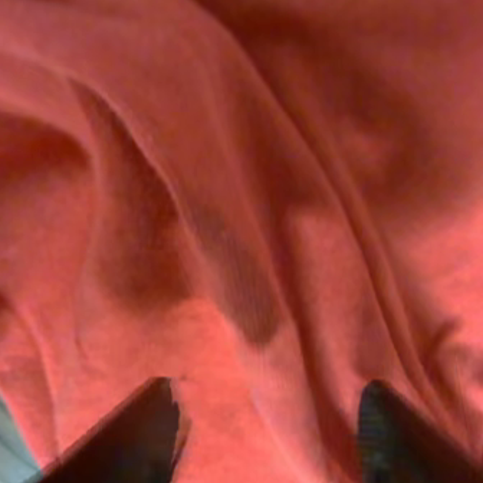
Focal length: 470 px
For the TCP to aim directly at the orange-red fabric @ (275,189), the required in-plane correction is 0.00 m to the right and 0.03 m up.
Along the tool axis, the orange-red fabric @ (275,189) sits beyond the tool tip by 0.04 m.
